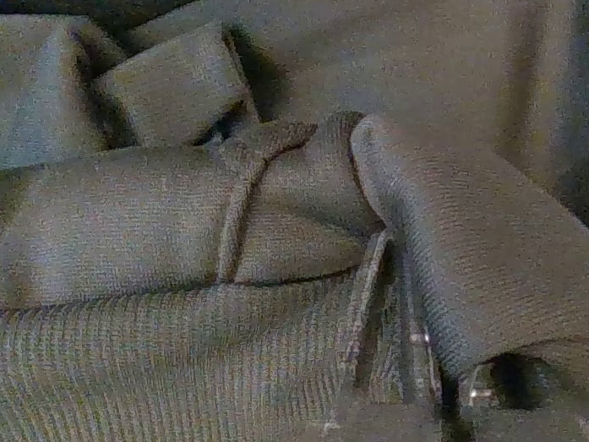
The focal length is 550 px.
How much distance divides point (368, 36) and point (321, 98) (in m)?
0.026

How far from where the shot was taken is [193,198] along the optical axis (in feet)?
0.528

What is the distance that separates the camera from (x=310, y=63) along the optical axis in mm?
197

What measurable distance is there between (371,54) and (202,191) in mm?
76

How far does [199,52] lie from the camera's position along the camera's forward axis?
197 millimetres

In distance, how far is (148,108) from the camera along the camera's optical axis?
0.198 m

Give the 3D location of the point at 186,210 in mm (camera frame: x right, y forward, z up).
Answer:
(-30, 160, 3)

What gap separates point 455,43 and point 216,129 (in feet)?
0.292

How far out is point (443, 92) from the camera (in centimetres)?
17.8

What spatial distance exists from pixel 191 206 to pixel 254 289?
2.9 centimetres

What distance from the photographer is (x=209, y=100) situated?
0.652 ft

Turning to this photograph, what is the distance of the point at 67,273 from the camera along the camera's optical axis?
161mm

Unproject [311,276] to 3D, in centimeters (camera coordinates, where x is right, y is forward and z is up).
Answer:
(0.5, 15.6, -1.6)

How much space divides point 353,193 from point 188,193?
0.157 ft

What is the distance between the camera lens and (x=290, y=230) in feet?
0.513

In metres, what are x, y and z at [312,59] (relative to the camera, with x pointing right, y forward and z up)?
(0.007, 0.197, 0.057)

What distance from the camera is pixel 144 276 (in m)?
0.163

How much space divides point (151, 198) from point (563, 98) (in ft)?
0.429
